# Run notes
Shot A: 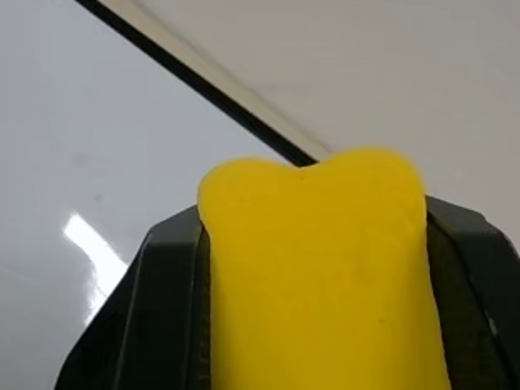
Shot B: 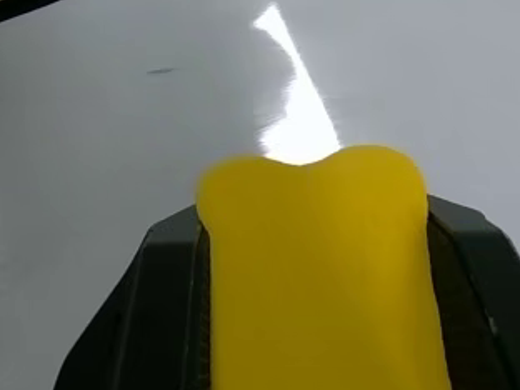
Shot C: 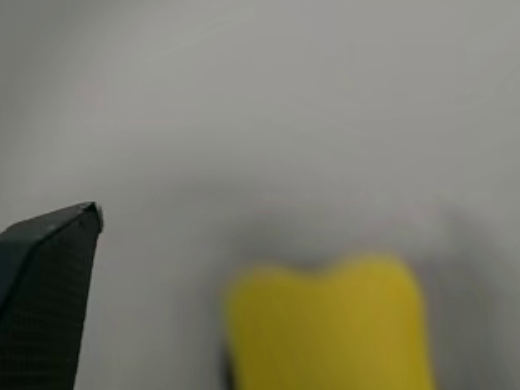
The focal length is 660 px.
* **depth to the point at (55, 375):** 3 inches.
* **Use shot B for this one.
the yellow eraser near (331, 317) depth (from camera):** 3 inches.
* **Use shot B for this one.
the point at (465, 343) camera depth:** 3 inches.
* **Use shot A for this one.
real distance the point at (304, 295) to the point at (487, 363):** 1 inch.
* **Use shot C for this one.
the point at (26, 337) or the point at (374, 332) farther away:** The point at (374, 332).
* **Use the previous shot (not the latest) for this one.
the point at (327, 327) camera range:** 3 inches.
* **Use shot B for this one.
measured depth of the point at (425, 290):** 3 inches.
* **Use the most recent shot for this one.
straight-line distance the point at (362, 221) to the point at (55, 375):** 3 inches.
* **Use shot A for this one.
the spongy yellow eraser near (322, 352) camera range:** 3 inches.
